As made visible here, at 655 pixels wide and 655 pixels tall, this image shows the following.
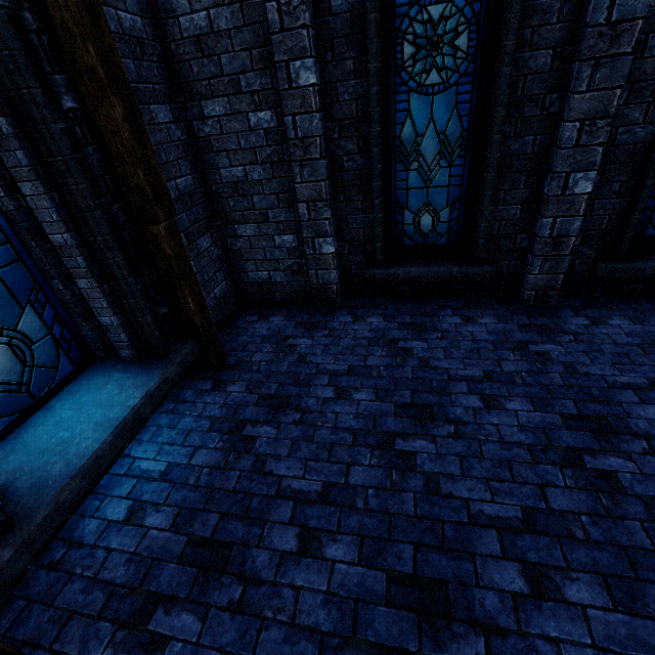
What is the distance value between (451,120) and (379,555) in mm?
4547

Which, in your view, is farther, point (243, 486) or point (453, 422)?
point (453, 422)

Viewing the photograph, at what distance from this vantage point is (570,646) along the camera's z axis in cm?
180

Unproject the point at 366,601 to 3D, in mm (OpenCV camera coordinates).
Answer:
(249, 1729, 2068)

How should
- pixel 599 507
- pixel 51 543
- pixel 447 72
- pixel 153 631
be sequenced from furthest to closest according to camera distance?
pixel 447 72 > pixel 51 543 > pixel 599 507 > pixel 153 631

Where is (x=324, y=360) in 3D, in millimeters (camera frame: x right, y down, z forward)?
(-32, 415, 4082)

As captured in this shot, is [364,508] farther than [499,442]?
No

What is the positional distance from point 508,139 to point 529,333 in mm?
2286

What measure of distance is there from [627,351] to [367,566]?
3603mm

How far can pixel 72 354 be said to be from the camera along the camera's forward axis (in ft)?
10.3

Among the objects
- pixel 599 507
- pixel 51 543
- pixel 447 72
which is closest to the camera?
pixel 599 507

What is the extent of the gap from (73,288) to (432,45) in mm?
4484

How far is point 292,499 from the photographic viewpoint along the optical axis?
266 cm

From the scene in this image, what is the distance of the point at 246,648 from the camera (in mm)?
1951

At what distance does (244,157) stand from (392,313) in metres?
2.90

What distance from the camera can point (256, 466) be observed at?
2961 millimetres

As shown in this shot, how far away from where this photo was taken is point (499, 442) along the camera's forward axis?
9.43 feet

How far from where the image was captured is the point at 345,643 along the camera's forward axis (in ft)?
6.30

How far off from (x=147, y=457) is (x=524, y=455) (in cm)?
342

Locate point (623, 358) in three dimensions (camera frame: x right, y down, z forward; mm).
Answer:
(3191, 336, 3527)

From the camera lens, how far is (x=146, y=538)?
8.34 feet

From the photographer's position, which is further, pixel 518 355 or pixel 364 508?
pixel 518 355

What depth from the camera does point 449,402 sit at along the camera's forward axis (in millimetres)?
3307
